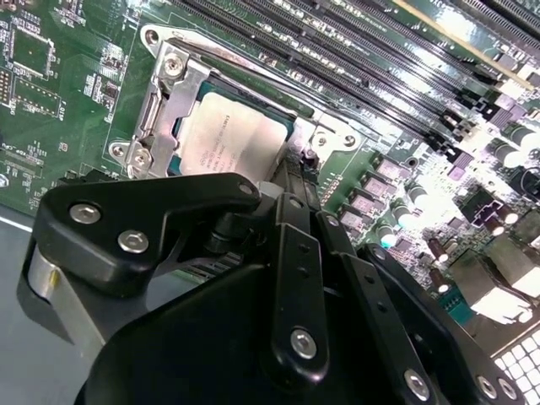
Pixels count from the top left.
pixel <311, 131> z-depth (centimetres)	15
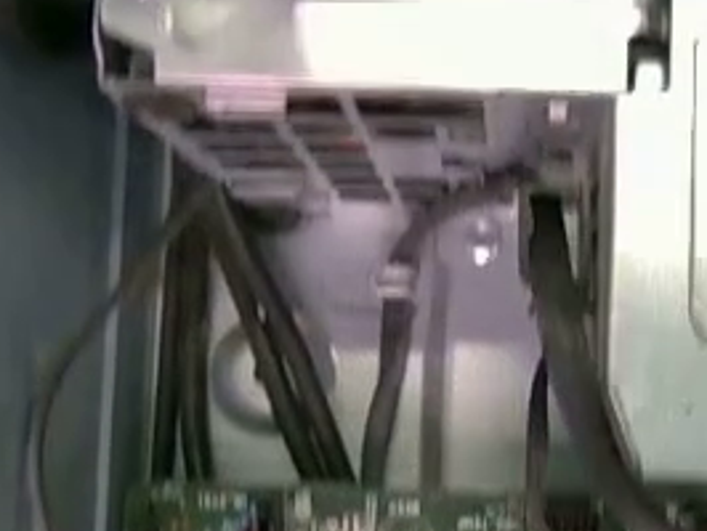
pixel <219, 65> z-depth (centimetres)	15
